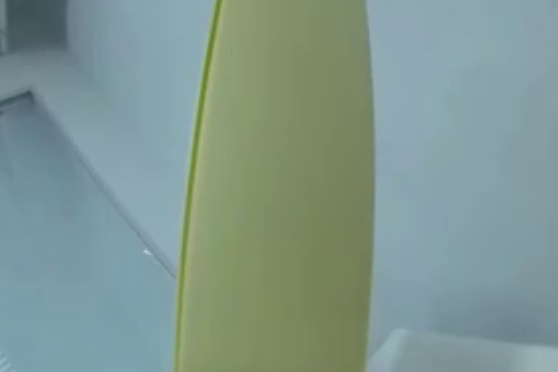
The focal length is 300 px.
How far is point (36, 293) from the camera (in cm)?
81.8
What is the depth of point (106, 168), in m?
1.15
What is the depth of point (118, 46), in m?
1.13
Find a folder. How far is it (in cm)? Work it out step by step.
Position in the image: (273, 253)
Edges: (174, 324), (367, 338)
Apparent span = sqrt((367 - 174)^2 + (338 - 324)^2) = 194 px
Actual span: about 4.8 cm
Distance = focal length * actual span / apparent span = 300 * 4.8 / 194 = 7.4 cm
